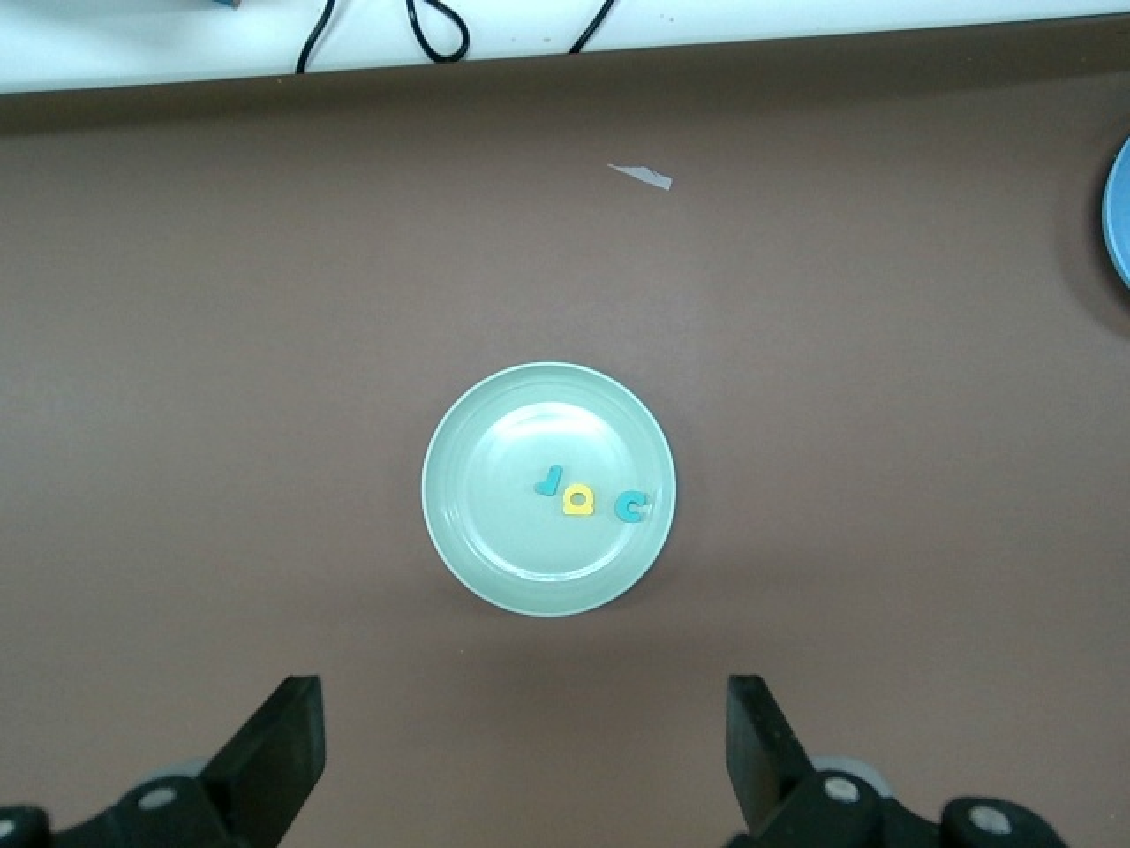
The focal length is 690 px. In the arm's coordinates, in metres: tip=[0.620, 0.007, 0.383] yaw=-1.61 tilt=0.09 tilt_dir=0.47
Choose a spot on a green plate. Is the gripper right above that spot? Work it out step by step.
Green plate: at (548, 486)
Going straight down, the gripper lands at: (580, 506)
Offset right in the picture ≈ -0.026 m
Offset up in the picture ≈ 0.016 m
Picture right, in the arm's axes = (cos(yaw), sin(yaw)) = (cos(-1.61), sin(-1.61)) = (-0.039, -0.999)
Picture up, in the arm's axes = (-sin(yaw), cos(yaw)) = (0.999, -0.039)
Move = offset right × picture right + offset up × picture up = -0.026 × (-0.039, -0.999) + 0.016 × (0.999, -0.039) = (0.017, 0.025) m
Goal = tip + move = (0.620, 0.007) + (0.017, 0.025) = (0.637, 0.032) m
Distance to move = √(0.017² + 0.025²) = 0.030 m
Lined up (within 0.02 m)? 0.030 ≥ 0.02, so no
